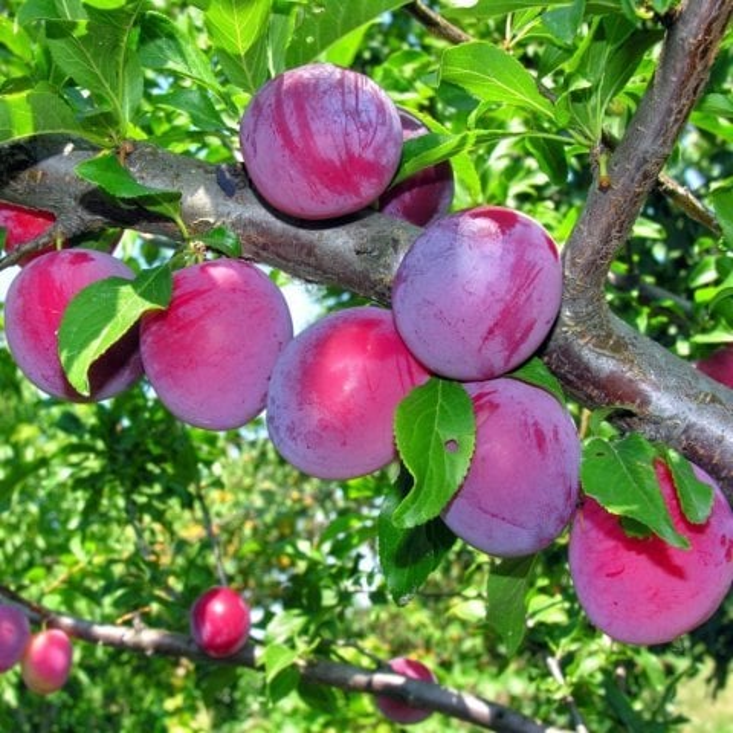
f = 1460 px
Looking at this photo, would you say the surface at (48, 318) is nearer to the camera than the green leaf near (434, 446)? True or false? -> false
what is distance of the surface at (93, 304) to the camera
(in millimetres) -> 438 millimetres
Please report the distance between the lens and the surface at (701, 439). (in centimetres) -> 44.1 centimetres
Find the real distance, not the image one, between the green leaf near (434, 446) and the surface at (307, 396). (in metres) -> 0.050 metres
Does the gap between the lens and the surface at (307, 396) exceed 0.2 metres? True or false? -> true
